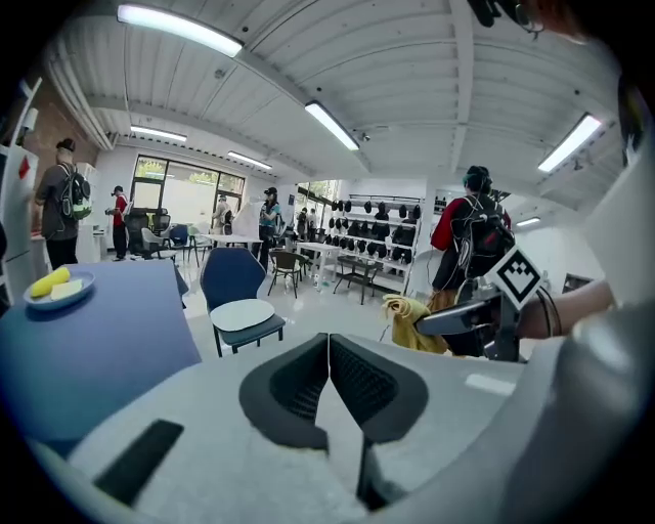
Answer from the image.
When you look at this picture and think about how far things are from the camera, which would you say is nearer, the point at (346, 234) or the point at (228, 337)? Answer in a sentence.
Comparing the point at (346, 234) with the point at (228, 337), the nearer to the camera is the point at (228, 337).
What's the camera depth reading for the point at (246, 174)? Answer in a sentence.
The photo places the point at (246, 174) at a depth of 15.3 feet.
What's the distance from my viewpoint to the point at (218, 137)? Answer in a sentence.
The estimated depth of the point at (218, 137) from the camera is 8.2 feet.
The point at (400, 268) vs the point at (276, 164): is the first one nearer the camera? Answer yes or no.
Yes.
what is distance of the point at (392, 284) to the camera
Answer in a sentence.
The depth of the point at (392, 284) is 10.2 feet.
